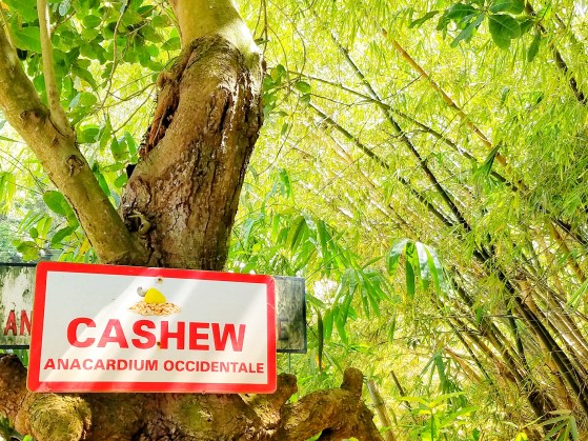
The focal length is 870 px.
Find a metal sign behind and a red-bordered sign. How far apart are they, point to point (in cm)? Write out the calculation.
Metal sign behind: pixel (20, 306), depth ≈ 153.3 cm
Red-bordered sign: pixel (150, 329), depth ≈ 152.4 cm
Gap across the image ≈ 23.3 cm
Depth gap = 153.3 - 152.4 = 0.9 cm
Straight-line distance = √(gap across the image² + depth gap²) = √(23.3² + 0.9²) = 23.3 cm
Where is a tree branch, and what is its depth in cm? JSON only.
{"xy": [365, 431], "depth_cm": 181.1}
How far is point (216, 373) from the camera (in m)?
1.558
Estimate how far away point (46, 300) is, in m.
1.465
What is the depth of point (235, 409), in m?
1.613
